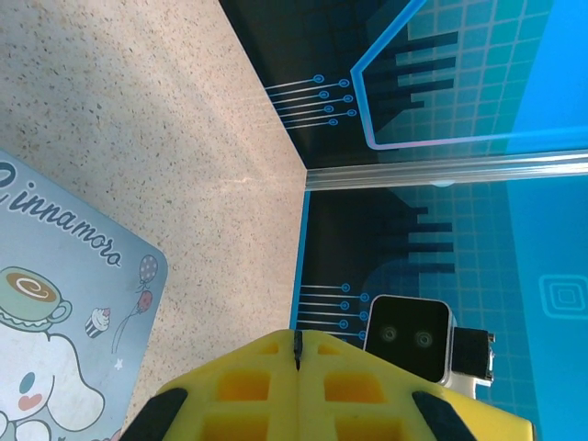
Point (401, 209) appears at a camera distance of 77.6 centimeters.
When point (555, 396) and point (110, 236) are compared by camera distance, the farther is point (555, 396).
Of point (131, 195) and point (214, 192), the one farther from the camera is point (214, 192).
